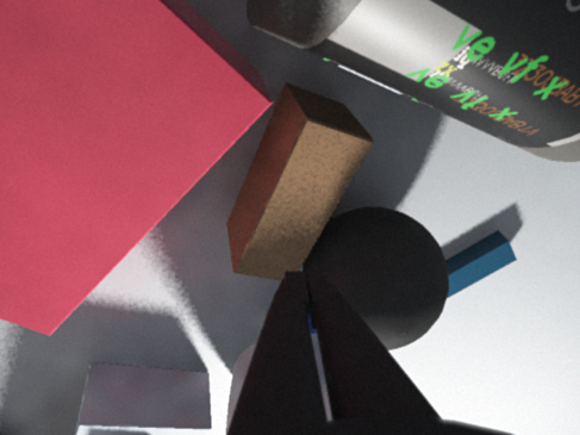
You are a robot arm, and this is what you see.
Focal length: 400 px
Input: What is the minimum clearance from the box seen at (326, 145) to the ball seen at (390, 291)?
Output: 0.2 inches
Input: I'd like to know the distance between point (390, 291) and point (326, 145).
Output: 2.5 inches
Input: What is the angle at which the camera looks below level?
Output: 51 deg
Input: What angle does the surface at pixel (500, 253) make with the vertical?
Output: 89 deg
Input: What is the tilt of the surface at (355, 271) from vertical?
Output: 28 deg
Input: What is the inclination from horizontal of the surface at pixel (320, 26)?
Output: 47 deg
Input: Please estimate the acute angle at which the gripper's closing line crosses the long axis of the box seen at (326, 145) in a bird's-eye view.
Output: 67 deg
